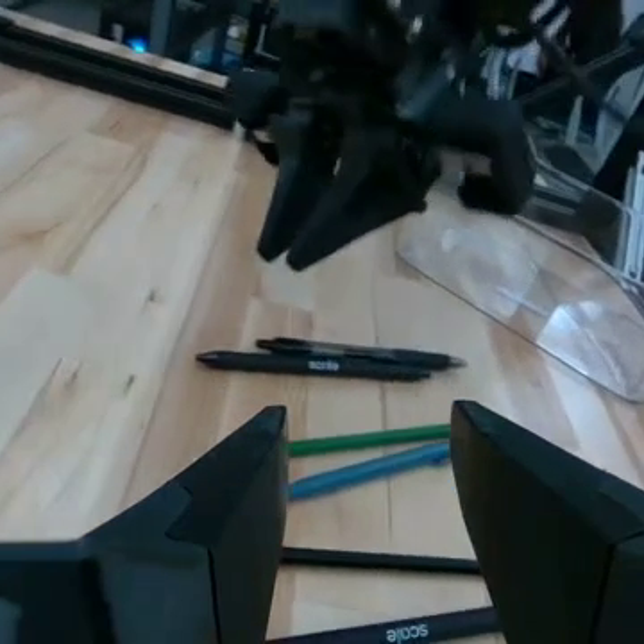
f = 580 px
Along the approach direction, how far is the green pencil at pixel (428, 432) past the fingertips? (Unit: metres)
~0.195 metres

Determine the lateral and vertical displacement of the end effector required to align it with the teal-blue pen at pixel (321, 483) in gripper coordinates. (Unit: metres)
0.007 metres to the left, 0.109 metres down

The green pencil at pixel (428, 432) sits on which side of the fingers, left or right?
right

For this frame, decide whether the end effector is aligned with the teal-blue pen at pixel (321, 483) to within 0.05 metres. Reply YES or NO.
NO

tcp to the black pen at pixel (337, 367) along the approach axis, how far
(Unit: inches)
~8.8 inches

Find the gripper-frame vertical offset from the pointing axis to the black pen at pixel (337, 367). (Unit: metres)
0.086 metres down

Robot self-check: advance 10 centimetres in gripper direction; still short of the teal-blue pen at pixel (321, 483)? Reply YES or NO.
YES

